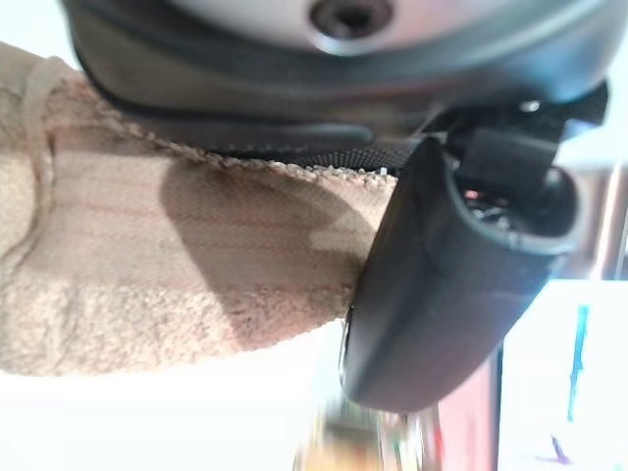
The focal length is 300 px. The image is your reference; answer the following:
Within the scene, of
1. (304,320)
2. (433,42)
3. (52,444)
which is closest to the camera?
(433,42)

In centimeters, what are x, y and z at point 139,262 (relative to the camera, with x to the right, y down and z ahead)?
(-5.0, 0.4, 7.9)

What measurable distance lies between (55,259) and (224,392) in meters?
0.084

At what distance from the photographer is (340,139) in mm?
67

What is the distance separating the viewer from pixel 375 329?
78 millimetres

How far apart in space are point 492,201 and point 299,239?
0.157 feet

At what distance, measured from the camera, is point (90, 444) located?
4.90 inches

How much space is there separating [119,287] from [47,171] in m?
0.036

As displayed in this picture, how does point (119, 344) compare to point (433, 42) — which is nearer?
point (433, 42)

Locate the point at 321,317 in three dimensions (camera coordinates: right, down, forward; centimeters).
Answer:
(-0.2, 2.1, 8.9)

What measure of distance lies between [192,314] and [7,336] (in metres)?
0.045

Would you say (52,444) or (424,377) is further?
(52,444)

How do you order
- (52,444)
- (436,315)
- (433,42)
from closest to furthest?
(433,42), (436,315), (52,444)

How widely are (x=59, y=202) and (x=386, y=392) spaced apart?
0.103m

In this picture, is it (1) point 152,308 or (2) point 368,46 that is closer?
(2) point 368,46

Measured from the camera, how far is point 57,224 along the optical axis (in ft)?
0.253

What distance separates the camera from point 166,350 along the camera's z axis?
82 mm

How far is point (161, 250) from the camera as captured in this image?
7.9 cm

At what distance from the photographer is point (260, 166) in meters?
0.082

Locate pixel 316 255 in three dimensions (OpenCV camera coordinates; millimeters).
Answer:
(-3, 2, 85)

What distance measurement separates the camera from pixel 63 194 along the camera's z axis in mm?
78

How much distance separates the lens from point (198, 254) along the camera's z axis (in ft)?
0.259

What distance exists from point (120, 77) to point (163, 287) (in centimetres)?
4.9
